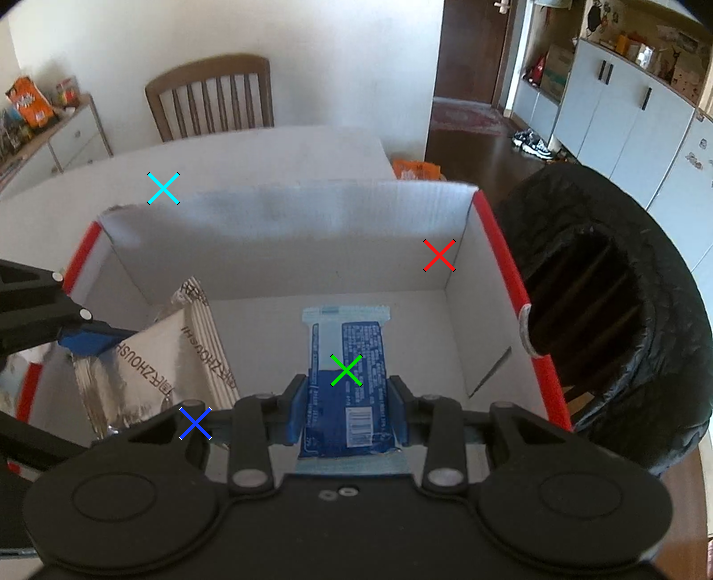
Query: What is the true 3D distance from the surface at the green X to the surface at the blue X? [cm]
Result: About 8.3cm.
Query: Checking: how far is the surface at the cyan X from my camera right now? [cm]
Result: About 38.8cm.
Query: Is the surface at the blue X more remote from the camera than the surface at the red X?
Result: No.
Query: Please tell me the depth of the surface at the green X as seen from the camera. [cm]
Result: About 15.0cm.
